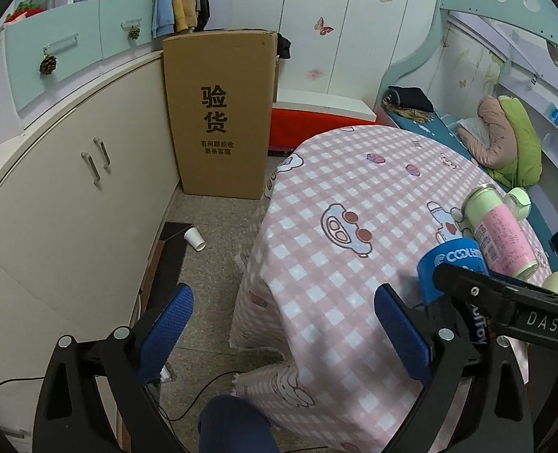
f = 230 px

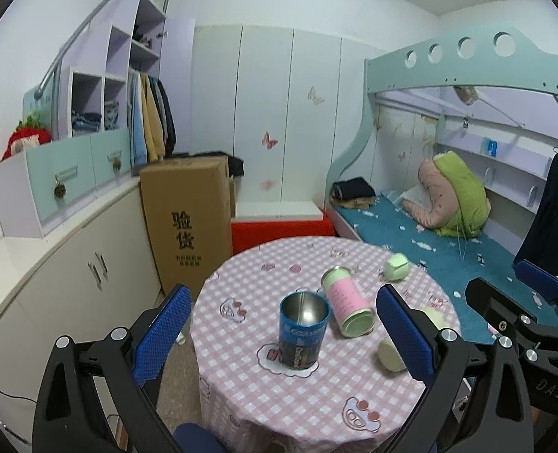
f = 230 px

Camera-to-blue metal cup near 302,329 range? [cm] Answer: 26.4 centimetres
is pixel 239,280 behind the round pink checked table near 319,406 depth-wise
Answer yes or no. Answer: yes
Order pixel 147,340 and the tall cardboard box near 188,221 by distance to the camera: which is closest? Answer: pixel 147,340
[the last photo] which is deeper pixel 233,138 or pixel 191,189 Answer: pixel 233,138
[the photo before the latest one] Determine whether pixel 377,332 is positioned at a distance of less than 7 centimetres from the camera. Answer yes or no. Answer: no
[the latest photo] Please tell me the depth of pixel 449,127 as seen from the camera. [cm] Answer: 167.1 centimetres
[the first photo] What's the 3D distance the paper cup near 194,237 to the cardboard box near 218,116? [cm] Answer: 54.1 centimetres
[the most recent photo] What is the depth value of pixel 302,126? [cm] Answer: 170.2 centimetres
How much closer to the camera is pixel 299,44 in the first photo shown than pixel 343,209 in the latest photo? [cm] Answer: 54.6 centimetres
